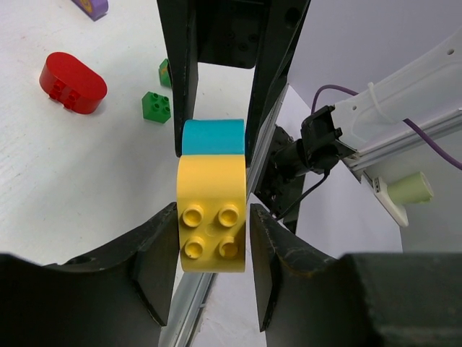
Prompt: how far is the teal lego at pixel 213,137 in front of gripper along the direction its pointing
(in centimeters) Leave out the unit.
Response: 2.6

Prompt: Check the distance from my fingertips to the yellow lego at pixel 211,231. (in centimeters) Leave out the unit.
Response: 1.7

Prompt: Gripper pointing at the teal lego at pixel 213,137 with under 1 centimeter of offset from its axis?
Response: no

